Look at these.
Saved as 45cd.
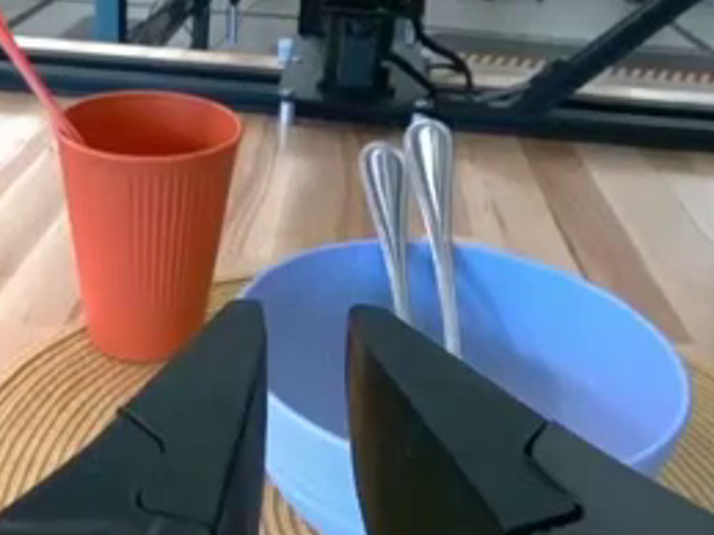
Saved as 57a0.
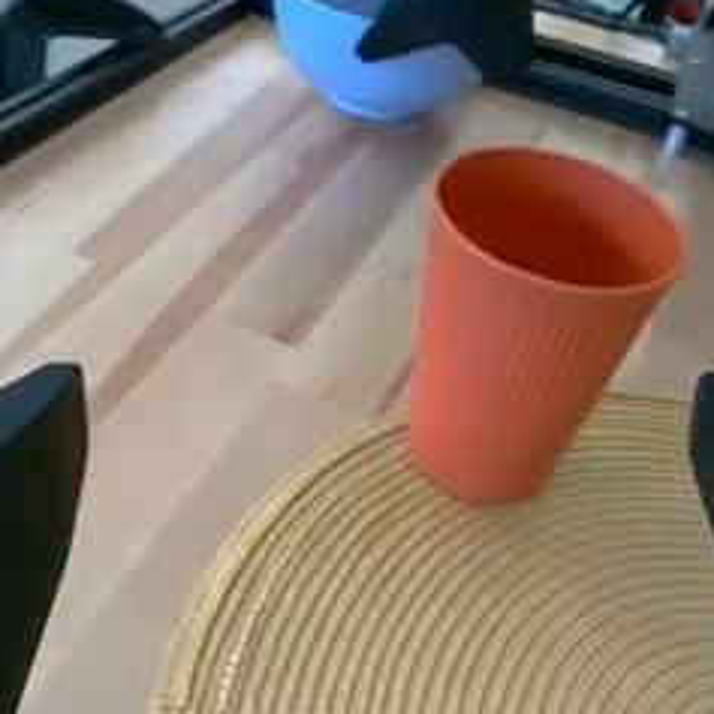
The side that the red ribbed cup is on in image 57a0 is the right.
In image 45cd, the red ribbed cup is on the left.
